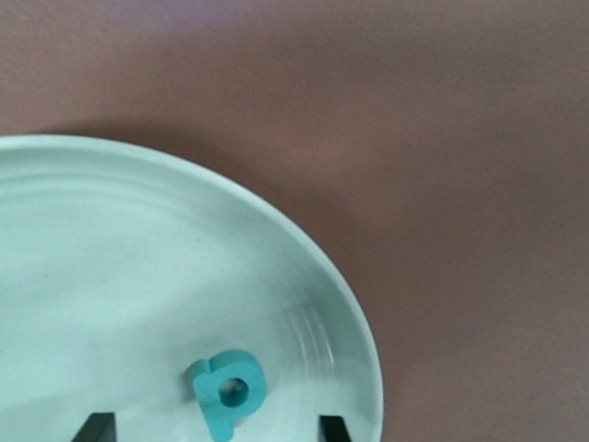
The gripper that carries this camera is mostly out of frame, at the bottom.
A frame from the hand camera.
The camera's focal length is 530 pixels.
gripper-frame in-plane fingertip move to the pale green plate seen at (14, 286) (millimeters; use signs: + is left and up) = 65, 47
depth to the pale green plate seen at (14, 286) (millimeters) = 167
